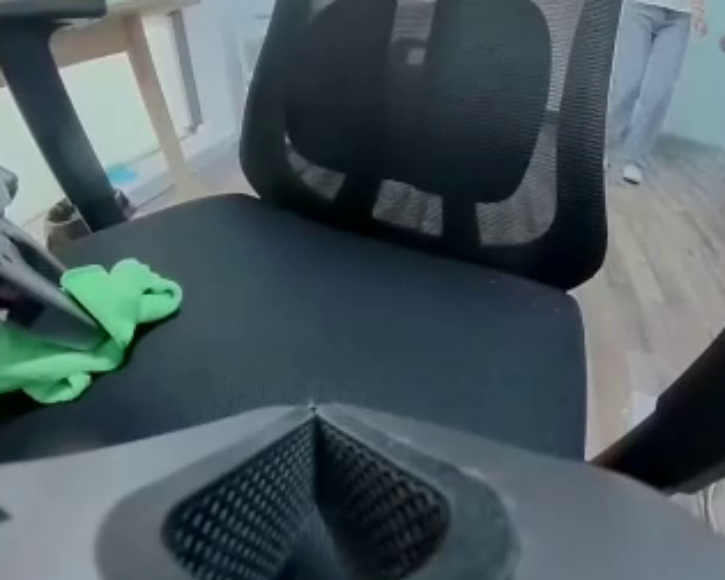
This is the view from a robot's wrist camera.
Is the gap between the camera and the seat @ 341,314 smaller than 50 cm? yes
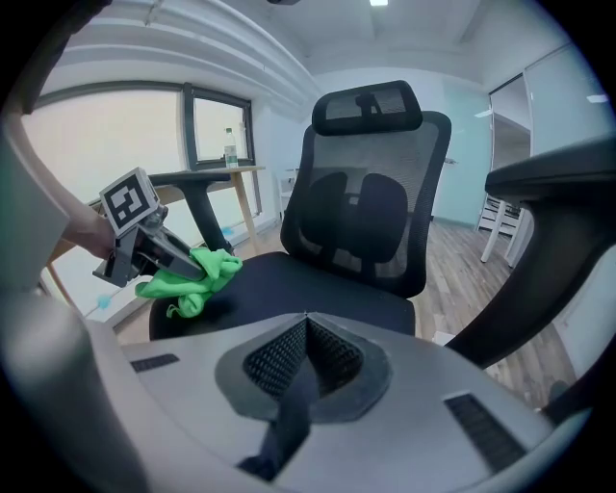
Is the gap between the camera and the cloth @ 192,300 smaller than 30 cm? yes
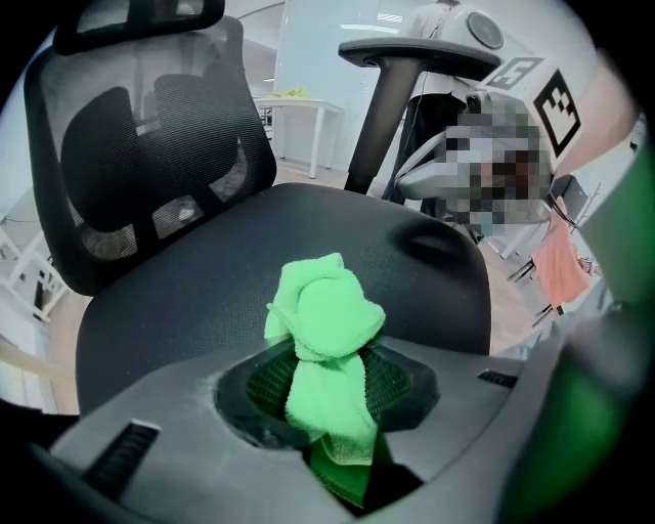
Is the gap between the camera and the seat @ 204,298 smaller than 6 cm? no
